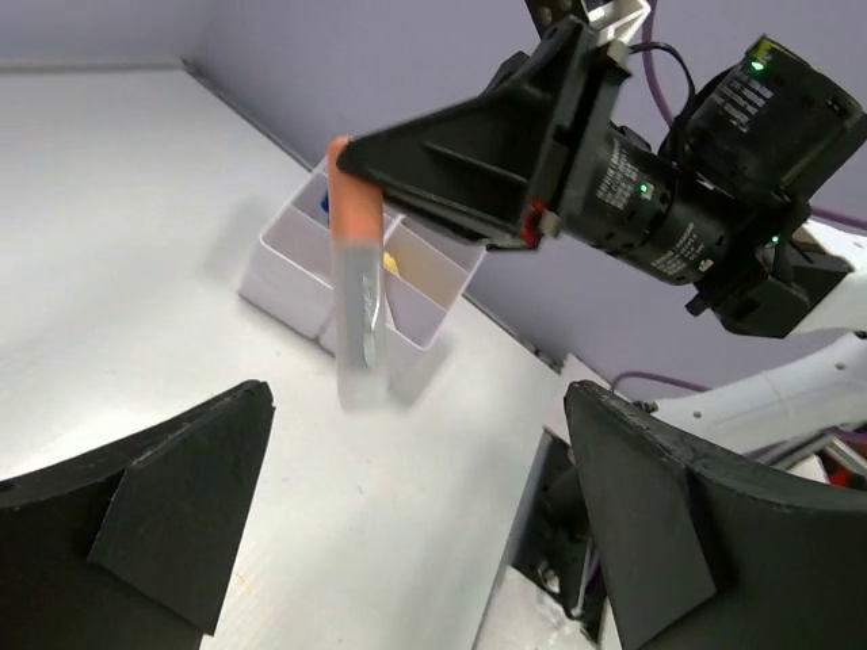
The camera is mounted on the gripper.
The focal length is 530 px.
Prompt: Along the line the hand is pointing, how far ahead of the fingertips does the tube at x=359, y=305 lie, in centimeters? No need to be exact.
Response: 7 cm

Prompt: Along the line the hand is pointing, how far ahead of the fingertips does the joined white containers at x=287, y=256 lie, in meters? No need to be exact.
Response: 0.30 m

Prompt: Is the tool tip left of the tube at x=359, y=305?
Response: No

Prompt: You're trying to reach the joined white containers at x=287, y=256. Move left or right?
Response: Left

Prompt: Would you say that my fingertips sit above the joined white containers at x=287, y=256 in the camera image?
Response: No

